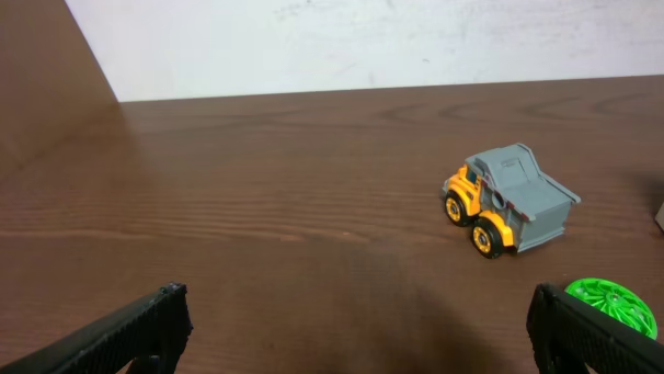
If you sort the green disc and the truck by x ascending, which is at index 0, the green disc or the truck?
the truck
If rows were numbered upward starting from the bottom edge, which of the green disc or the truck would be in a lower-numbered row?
the green disc
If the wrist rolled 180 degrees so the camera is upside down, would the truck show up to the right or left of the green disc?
right
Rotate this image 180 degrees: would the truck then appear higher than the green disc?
no
